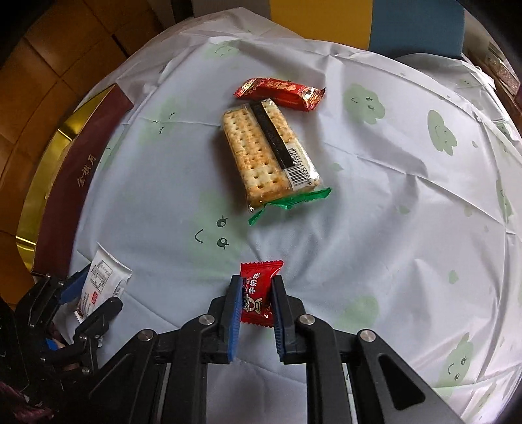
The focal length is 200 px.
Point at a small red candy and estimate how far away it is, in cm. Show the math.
Location: (258, 294)
Opposite edges: (251, 324), (262, 261)
Span in the image = sqrt((262 - 251)^2 + (324 - 261)^2) = 64 px
True span: about 3.9 cm
Distance from the camera = focal length * true span / span in the image = 200 * 3.9 / 64 = 12.2 cm
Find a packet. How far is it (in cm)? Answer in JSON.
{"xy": [101, 280], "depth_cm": 13.3}
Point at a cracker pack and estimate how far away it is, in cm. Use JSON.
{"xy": [271, 153], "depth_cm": 13.0}
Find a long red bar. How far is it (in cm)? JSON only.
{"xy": [281, 93], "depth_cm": 15.0}
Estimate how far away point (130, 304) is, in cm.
13.2
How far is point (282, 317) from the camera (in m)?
0.081
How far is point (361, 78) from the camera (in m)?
0.159
